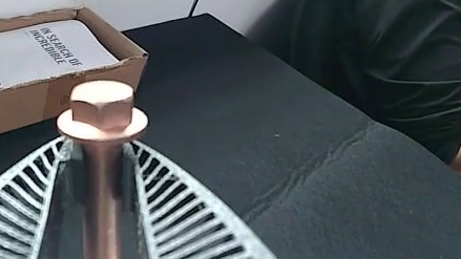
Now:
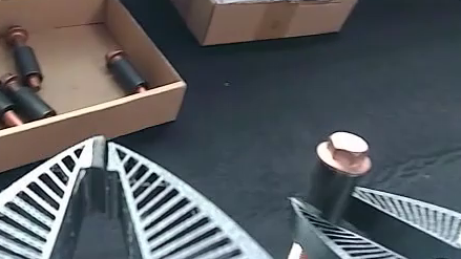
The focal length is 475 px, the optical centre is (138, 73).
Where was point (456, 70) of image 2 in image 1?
[246, 112]
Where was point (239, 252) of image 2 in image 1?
on the gripper
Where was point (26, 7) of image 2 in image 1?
out of view
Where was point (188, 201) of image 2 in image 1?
out of view
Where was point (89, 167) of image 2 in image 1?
out of view
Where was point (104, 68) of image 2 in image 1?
out of view
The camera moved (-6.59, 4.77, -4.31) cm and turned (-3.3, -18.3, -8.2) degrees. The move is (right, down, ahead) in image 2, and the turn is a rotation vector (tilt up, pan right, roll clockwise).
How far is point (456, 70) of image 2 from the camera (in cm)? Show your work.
In image 1: (246, 112)
Lens distortion: small
Without the rotation = (246, 112) rotated by (3.3, 18.3, 8.2) degrees = (417, 117)
Shift in y = 117 − 70 = 47 px
Pixels from centre = 117 − 73 = 44 px
Depth = (focal length × move down − pixels from centre × move ahead) / shift = (475 × 4.77 − 44 × (-4.31)) / 47 = (2265.75 − (-189.64)) / 47 = 2455.39 / 47 = 52.2 cm
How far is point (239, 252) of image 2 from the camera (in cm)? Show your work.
In image 1: it moves with the camera, so can't triangulate
Estimated depth ≈ 8.6 cm
